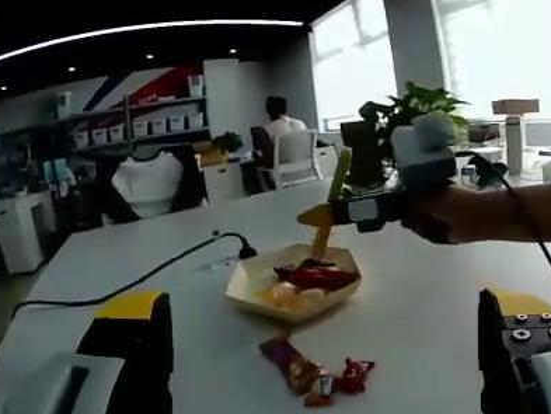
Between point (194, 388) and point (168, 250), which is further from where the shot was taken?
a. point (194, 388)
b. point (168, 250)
b
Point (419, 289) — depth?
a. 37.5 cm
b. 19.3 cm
a
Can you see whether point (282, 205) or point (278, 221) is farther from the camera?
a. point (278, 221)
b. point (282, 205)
b
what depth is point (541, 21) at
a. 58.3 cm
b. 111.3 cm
b
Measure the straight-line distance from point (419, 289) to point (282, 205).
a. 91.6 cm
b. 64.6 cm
b
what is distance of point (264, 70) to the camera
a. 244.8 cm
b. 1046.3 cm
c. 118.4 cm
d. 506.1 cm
d
